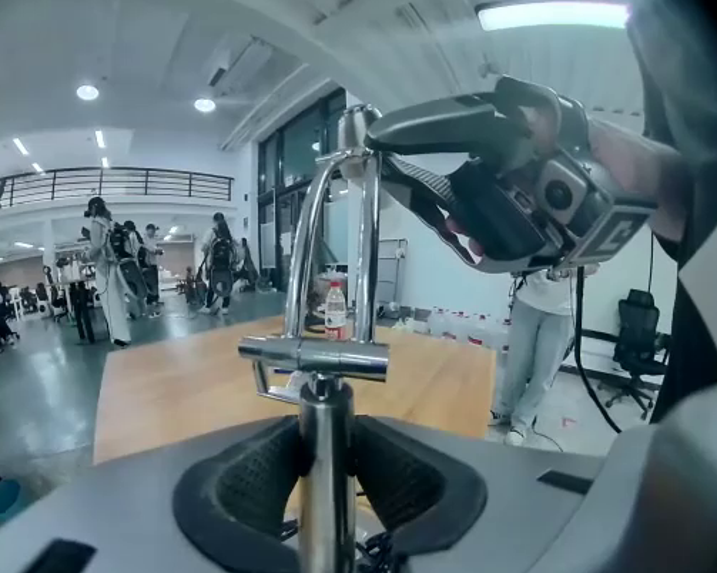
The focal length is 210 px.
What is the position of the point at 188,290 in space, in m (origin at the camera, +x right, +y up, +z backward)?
(-3.092, 0.013, -3.242)

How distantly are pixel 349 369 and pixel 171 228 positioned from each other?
6.20m

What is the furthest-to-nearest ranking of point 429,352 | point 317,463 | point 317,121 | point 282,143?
point 282,143 > point 317,121 > point 429,352 > point 317,463

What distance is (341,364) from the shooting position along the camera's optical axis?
8.3 centimetres

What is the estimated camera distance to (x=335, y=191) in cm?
388.6

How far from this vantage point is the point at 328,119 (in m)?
3.81

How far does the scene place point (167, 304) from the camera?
10.121 ft

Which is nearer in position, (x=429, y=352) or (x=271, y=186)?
(x=429, y=352)

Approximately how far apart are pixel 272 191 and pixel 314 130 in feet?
5.61

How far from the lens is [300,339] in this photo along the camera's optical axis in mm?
90

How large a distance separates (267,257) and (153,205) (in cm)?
310.8

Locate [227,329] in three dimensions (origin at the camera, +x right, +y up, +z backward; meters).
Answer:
(-0.558, -0.178, -0.800)

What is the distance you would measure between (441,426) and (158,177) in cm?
648.0

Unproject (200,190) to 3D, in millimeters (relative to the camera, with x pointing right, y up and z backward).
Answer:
(-3922, 2617, -4479)

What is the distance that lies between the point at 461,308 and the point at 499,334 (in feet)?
1.85

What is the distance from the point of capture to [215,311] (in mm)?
2800

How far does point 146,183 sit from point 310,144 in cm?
389.5

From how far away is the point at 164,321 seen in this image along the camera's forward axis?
2.21m

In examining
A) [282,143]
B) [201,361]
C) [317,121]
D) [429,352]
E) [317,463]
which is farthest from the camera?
[282,143]

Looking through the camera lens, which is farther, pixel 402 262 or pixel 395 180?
pixel 402 262

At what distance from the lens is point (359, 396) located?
0.42m

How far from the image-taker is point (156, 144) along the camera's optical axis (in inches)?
131.10
